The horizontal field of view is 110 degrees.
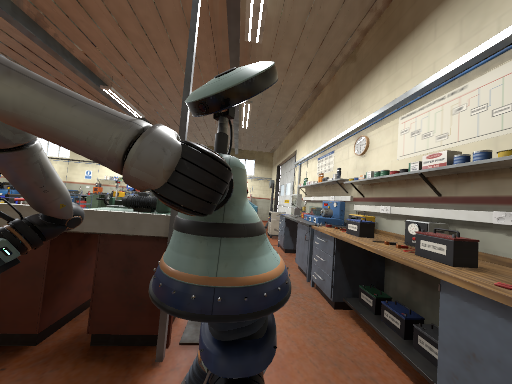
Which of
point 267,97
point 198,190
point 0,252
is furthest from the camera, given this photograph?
point 267,97

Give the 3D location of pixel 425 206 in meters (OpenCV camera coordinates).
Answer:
(1.660, 0.142, 1.774)

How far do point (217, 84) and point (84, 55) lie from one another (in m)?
5.610

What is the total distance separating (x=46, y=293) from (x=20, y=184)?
171.2 centimetres

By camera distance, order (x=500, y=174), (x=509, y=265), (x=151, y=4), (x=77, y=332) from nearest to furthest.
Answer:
(x=509, y=265) → (x=500, y=174) → (x=77, y=332) → (x=151, y=4)

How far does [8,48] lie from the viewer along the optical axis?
384.2 centimetres

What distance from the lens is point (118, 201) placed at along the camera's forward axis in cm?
169.9

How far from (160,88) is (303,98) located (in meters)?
3.841

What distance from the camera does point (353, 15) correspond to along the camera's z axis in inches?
104.57

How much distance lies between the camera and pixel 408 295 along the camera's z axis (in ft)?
6.123

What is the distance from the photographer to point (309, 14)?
2660mm

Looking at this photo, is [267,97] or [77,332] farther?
[267,97]

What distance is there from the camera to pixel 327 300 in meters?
2.251

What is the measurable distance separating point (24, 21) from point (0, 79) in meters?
5.275

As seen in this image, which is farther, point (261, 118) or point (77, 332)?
point (261, 118)

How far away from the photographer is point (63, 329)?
1489mm

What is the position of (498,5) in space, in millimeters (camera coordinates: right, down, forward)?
(1833, -1410, 1370)

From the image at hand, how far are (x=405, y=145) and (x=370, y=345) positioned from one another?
2.044m

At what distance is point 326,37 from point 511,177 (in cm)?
308.3

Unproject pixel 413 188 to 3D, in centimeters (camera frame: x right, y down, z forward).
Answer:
(166.2, -3.7, 191.1)

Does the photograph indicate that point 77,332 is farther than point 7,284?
Yes

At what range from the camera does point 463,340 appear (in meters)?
0.890

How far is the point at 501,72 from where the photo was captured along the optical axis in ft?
4.332
